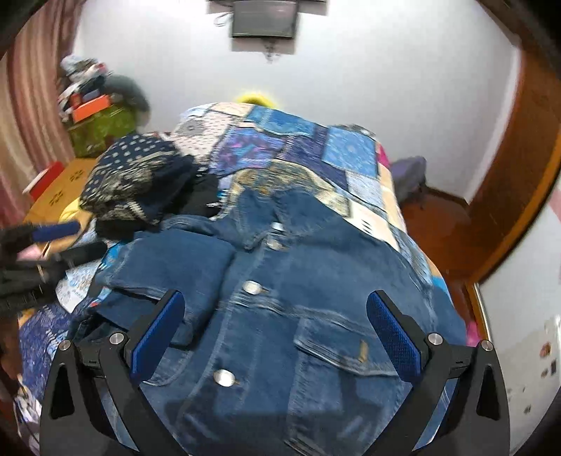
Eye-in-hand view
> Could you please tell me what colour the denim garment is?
Dark blue
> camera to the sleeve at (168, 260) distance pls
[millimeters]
Approximately 291 mm.
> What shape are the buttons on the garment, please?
Round
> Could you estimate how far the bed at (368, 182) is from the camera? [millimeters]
Approximately 616 mm.
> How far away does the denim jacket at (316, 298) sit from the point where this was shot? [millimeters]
Approximately 219 mm.
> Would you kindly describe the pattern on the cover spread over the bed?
It has a patchwork of differently patterned pieces, many of them blue and cream.
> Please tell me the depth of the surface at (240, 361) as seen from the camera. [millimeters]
Approximately 173 mm.
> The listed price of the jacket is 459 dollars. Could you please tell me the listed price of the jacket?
459 dollars
